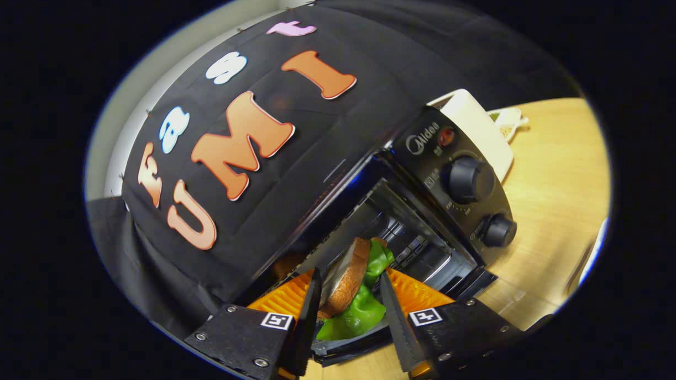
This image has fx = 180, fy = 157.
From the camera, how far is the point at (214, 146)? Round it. 54 cm
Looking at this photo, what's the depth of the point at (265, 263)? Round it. 9 cm
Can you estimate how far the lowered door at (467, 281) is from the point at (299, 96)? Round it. 69 cm
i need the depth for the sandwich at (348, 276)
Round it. 10 cm
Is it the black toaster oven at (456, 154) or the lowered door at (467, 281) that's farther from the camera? The lowered door
